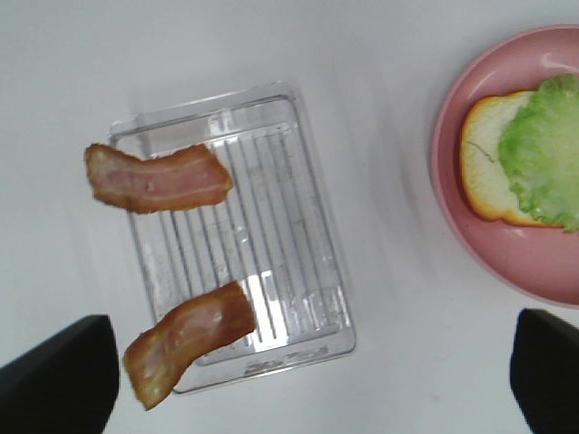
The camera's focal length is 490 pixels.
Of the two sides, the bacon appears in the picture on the left.
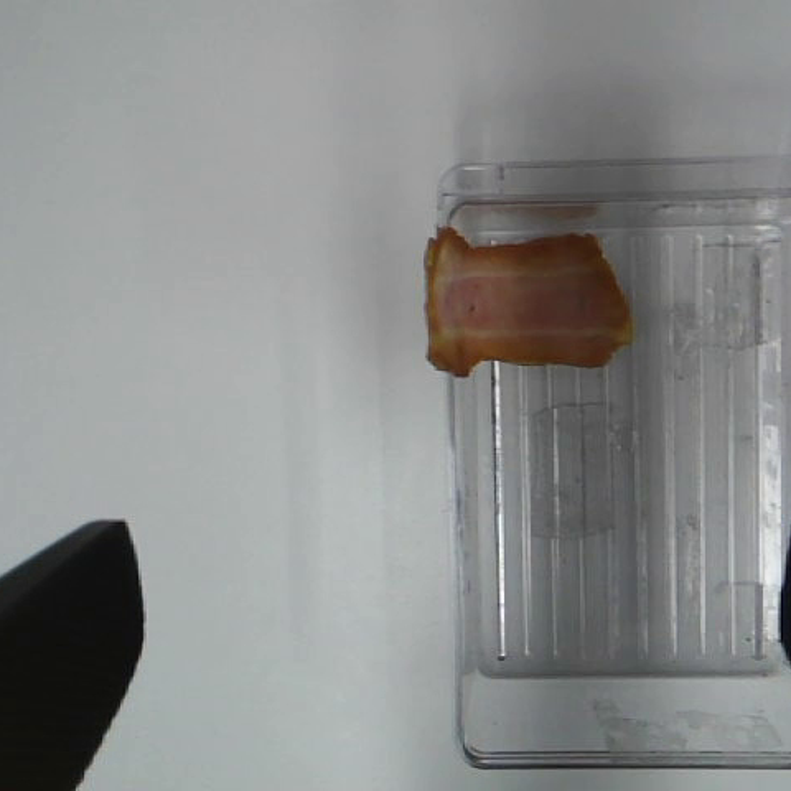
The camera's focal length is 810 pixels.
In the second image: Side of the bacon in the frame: right.
